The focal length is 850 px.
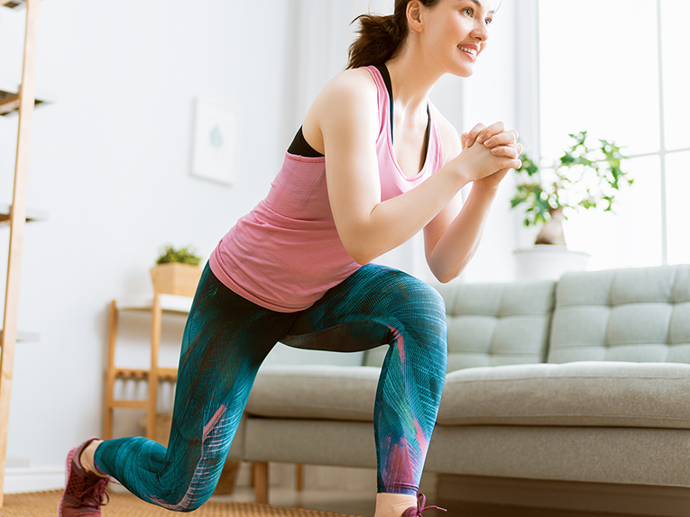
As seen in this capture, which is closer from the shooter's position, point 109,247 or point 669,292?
point 669,292

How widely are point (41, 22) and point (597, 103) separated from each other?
7.65 feet

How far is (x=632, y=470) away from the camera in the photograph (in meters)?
1.97

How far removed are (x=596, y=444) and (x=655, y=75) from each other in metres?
2.12

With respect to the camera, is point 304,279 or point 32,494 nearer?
point 304,279

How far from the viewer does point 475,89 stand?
379 cm

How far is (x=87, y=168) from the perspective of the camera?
3.29 m

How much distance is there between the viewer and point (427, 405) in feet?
4.11

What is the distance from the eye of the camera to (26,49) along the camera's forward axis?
8.71ft

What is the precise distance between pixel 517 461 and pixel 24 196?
164 centimetres

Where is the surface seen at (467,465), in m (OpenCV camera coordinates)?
(0.32, 0.54, 2.26)

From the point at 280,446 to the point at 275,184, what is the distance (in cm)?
143

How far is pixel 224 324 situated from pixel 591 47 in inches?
115

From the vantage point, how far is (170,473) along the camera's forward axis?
4.99ft

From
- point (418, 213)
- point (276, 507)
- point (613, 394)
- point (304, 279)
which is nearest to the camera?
point (418, 213)

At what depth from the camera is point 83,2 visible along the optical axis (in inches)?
132

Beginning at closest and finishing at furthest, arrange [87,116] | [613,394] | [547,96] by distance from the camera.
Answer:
[613,394] → [87,116] → [547,96]

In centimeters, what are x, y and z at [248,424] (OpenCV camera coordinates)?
(-31, 54, 276)

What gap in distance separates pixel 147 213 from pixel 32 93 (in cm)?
93

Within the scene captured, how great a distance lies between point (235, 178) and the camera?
3926 millimetres

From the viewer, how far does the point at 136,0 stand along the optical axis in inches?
140

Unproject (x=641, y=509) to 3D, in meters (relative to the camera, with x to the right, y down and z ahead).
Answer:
(0.91, 0.77, 2.64)

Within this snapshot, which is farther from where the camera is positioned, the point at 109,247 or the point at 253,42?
the point at 253,42
